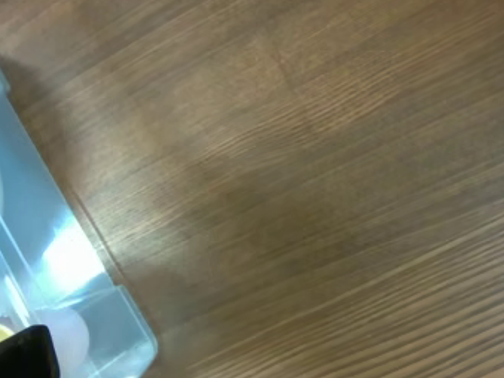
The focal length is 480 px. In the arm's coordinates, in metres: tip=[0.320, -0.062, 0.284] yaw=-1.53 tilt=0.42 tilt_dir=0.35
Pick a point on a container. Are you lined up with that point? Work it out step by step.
Container: at (43, 284)
Spot straight below the gripper: (349, 207)
Offset right in the picture ≈ -0.211 m
Offset up in the picture ≈ -0.052 m
Picture right, in the arm's axes = (cos(yaw), sin(yaw)) = (cos(-1.53), sin(-1.53)) = (0.041, -0.999)
Picture up, in the arm's axes = (-sin(yaw), cos(yaw)) = (0.999, 0.041)
Move = offset right × picture right + offset up × picture up = -0.211 × (0.041, -0.999) + (-0.052) × (0.999, 0.041) = (-0.061, 0.209) m
Goal = tip + move = (0.320, -0.062) + (-0.061, 0.209) = (0.259, 0.147) m
Distance to move = √((-0.061)² + 0.209²) = 0.218 m
Lined up (within 0.02 m)? 0.218 ≥ 0.02, so no
